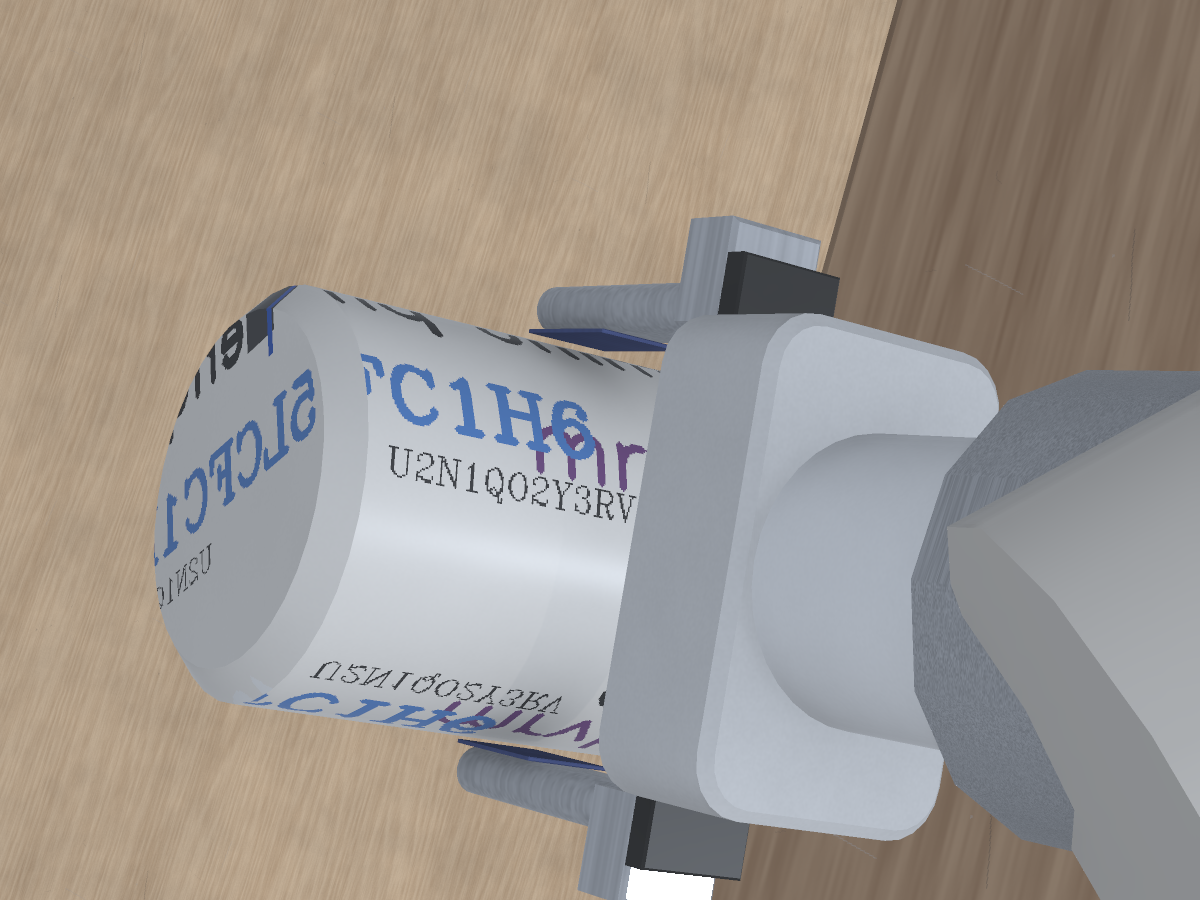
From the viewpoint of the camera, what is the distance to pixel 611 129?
1.69 m

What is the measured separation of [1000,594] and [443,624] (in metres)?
0.18

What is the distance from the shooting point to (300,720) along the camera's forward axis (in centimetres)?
160.7

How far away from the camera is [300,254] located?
5.497ft

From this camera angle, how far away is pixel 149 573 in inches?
64.27

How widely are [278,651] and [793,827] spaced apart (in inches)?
4.24

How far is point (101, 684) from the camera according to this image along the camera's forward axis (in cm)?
161.8

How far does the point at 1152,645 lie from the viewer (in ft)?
0.96

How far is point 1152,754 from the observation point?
29.1 centimetres

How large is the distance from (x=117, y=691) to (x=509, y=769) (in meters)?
1.15

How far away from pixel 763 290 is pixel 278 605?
107mm

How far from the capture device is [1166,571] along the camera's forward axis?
11.72 inches

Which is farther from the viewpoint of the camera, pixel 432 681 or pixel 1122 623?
pixel 432 681

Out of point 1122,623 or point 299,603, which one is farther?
point 299,603

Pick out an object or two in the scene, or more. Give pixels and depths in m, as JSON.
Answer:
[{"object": "jar", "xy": [402, 520], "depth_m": 0.477}]

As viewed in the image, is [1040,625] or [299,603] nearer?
[1040,625]

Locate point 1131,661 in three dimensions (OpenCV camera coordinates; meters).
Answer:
(0.060, 0.024, 0.292)

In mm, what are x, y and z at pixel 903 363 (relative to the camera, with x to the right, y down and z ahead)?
(52, -15, 442)
